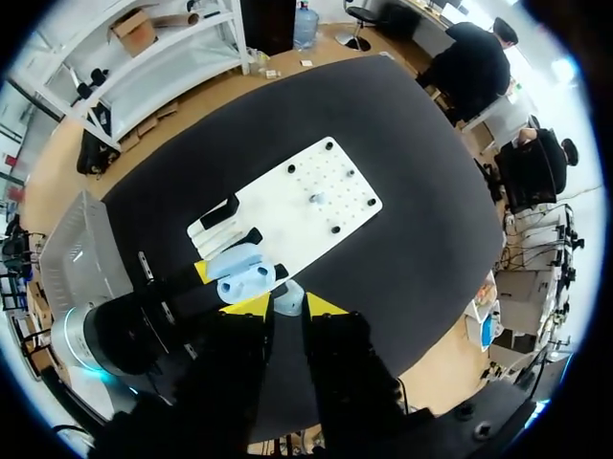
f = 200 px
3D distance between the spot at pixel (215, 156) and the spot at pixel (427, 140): 17.9in
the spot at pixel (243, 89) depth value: 45.8in
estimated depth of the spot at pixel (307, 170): 12.9in
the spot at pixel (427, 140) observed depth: 14.4in
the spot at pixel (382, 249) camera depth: 12.8in
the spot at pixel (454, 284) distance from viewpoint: 13.0in
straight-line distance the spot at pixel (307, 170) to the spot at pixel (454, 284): 15.7in
